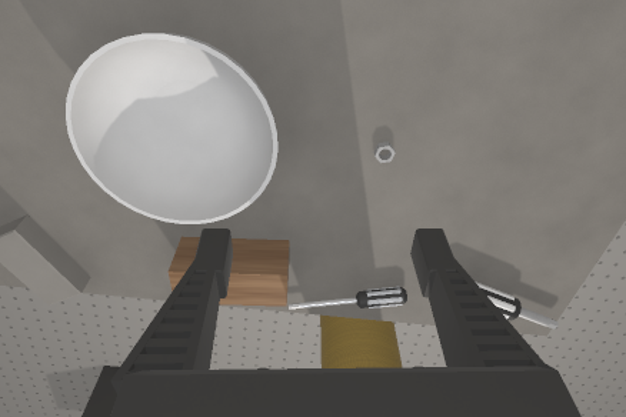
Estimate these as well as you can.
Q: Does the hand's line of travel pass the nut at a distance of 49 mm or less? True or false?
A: false
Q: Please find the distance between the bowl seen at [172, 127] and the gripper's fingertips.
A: about 190 mm
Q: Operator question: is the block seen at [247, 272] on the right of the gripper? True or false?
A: false
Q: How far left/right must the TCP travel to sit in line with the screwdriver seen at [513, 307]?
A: right 177 mm
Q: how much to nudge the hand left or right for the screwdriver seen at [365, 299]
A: right 48 mm
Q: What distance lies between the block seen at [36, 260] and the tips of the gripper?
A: about 298 mm
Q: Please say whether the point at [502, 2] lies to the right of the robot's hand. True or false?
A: true
